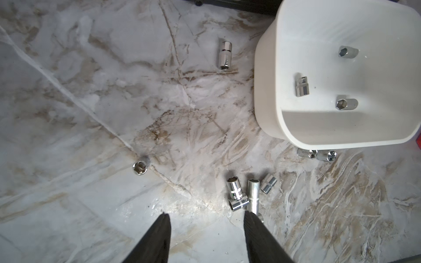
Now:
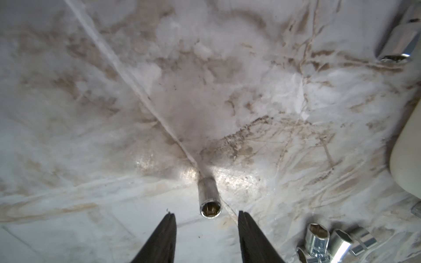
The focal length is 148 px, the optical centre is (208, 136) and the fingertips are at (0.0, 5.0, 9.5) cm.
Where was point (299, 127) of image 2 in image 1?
[192, 113]
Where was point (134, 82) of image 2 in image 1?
[84, 105]
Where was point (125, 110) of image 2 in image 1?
[80, 122]
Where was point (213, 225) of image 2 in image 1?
[157, 194]
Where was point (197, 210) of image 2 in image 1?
[140, 182]
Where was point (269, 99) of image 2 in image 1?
[167, 100]
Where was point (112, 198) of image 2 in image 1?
[76, 185]
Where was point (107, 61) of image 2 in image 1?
[66, 98]
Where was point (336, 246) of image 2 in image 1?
[251, 190]
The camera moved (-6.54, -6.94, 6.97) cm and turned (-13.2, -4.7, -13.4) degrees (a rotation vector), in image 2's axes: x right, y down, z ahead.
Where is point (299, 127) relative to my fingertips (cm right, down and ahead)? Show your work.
In image 1: (192, 113)
Lens distortion: small
Without the rotation = (192, 113) rotated by (13.2, 4.7, 13.4) degrees = (214, 75)
Disparity in x = 214 - 299 = -85 px
Pixels from centre = 214 - 208 = 6 px
Depth = (focal length * move right - pixels from centre * move ahead) / disparity = (148 * (-6.54) - 6 * 6.97) / (-85) = (-967.92 - 41.82) / (-85) = -1009.74 / (-85) = 11.9 cm
Right of the camera = (x - centre x) * depth / focal length = (299 - 208) * 11.9 / 148 = 7.3 cm
Down from the camera = (y - centre y) * depth / focal length = (127 - 136) * 11.9 / 148 = -0.7 cm
From the fingertips = (right, down, depth) - fingertips = (7.3, -0.7, 11.9) - (0.0, 5.0, 9.5) = (7.3, -5.7, 2.4) cm
Between the fingers? no
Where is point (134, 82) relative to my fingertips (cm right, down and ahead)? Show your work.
In image 1: (84, 105)
Lens distortion: small
Without the rotation = (84, 105) rotated by (13.2, 4.7, 13.4) degrees = (107, 42)
Disparity in y = 42 - 82 = -40 px
Pixels from centre = 42 - 136 = -94 px
Depth = (focal length * move down - pixels from centre * move ahead) / disparity = (148 * (-6.94) - (-94) * 6.97) / (-40) = (-1027.12 - (-655.18)) / (-40) = -371.94 / (-40) = 9.3 cm
Right of the camera: about -4.7 cm
Down from the camera: about -3.2 cm
From the fingertips = (right, down, depth) - fingertips = (-4.7, -3.2, 9.3) - (0.0, 5.0, 9.5) = (-4.7, -8.2, -0.2) cm
Between the fingers? no
